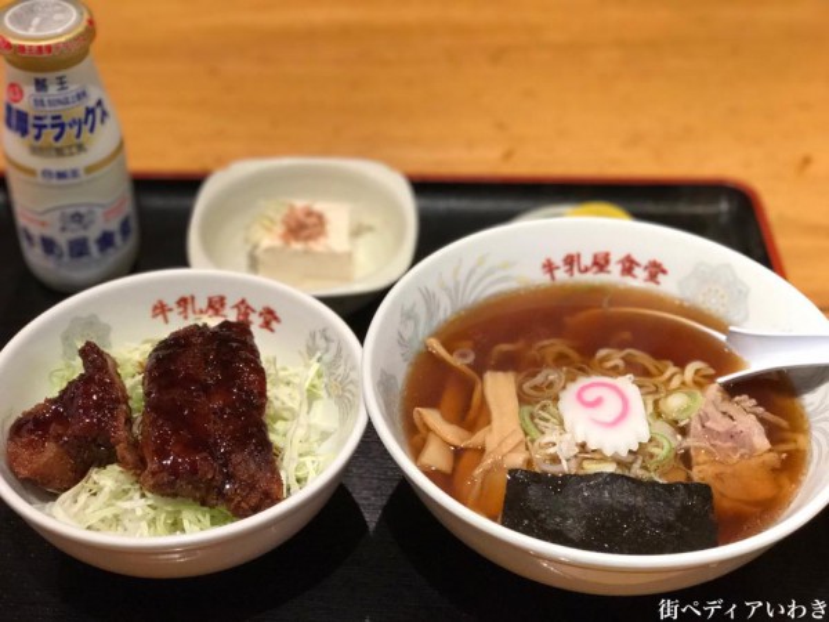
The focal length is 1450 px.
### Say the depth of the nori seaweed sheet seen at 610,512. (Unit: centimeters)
The nori seaweed sheet seen at 610,512 has a depth from the camera of 50.0 centimeters.

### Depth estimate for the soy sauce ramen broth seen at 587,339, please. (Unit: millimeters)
Looking through the camera, the soy sauce ramen broth seen at 587,339 is about 581 millimeters away.

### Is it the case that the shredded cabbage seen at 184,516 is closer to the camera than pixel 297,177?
Yes.

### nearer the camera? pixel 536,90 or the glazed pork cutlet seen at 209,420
Of the glazed pork cutlet seen at 209,420 and pixel 536,90, the one nearer the lens is the glazed pork cutlet seen at 209,420.

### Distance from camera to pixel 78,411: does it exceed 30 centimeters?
Yes.

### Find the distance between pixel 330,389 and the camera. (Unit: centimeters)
From the viewpoint of this photo, pixel 330,389 is 56.1 centimeters away.

